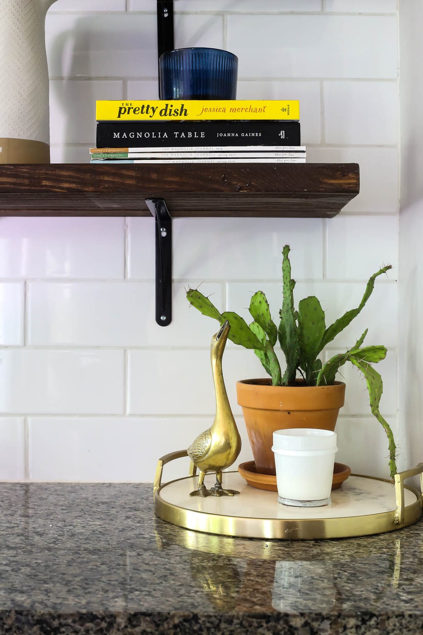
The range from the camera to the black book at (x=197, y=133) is 113.4 centimetres.
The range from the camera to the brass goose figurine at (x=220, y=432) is 108.0 centimetres.
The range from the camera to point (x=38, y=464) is 129.2 centimetres.
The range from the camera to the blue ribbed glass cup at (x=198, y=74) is 115.4 centimetres.
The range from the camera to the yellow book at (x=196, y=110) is 113.6 centimetres.
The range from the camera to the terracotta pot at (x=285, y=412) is 111.3 centimetres.
